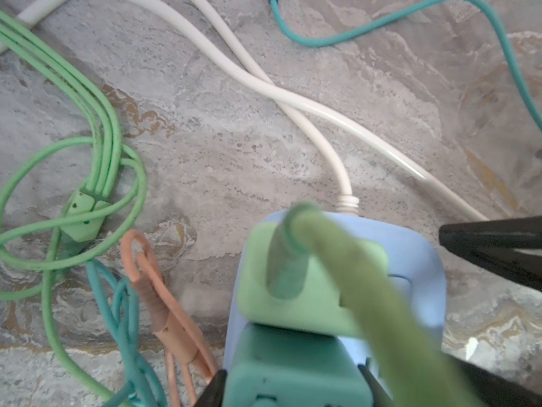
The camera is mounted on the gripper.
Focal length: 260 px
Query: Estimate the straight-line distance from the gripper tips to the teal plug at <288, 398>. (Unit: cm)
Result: 2.9 cm.
